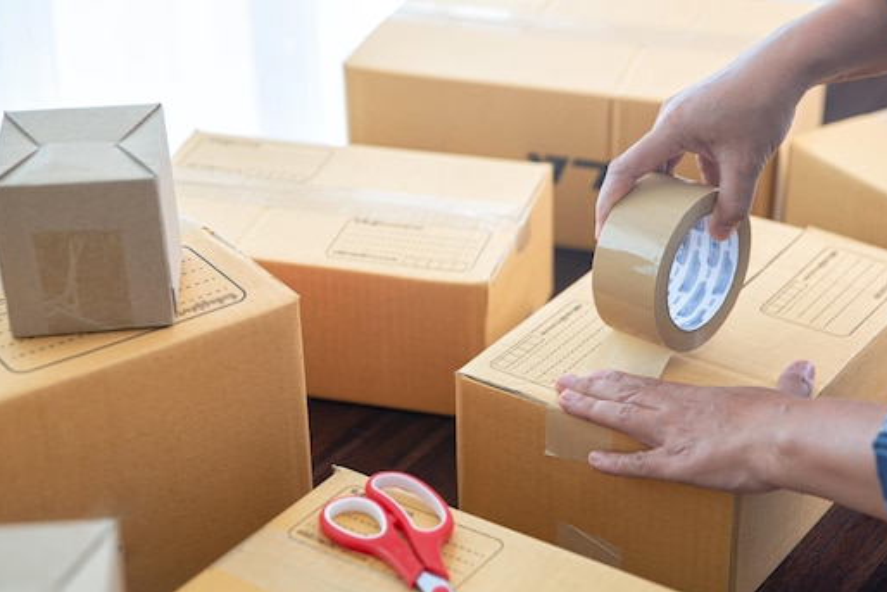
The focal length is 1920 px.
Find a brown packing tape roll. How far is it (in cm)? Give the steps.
Position in the image: (666, 264)
Edge pixels: (663, 175), (672, 349)
Apparent size = sqrt((672 - 663)^2 + (349 - 175)^2) = 174 px
Real size: about 11.6 cm
Distance from the camera = focal length * real size / apparent size = 1920 * 11.6 / 174 = 128.0 cm
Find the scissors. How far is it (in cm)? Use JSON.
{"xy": [408, 547], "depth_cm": 113.7}
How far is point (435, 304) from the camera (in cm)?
144.0
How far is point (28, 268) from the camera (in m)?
1.137
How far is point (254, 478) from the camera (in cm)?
123.5
